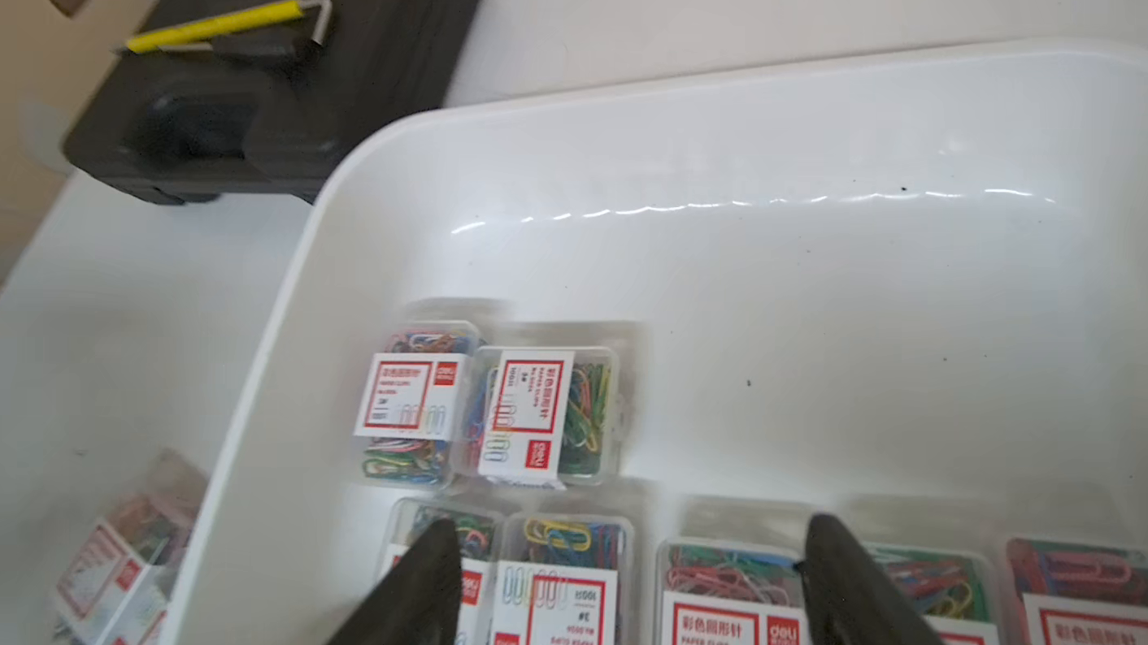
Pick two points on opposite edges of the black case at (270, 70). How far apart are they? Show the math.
True size ~ 25.4 cm
Edges: (90, 101), (464, 37)
Apparent size = sqrt((464 - 90)**2 + (101 - 37)**2) = 379 px
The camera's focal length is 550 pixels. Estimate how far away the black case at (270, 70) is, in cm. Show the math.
Distance from the camera = focal length * true size / apparent size = 550 * 25.4 / 379 = 36.9 cm
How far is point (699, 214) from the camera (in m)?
0.274
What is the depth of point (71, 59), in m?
0.526
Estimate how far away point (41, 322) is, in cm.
38.4
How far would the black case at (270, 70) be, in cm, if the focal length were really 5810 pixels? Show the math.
Distance from the camera = focal length * true size / apparent size = 5810 * 25.4 / 379 = 389.4 cm
